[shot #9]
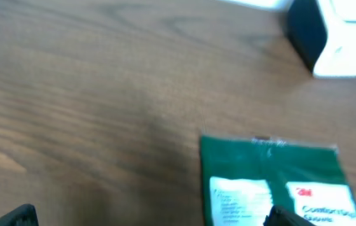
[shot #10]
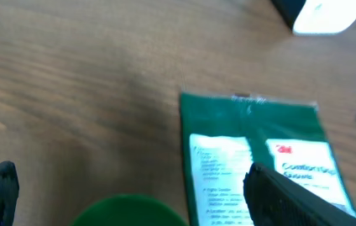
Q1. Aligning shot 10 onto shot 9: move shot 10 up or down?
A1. Down

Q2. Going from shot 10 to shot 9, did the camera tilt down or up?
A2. Up

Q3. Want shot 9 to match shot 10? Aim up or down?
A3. Down

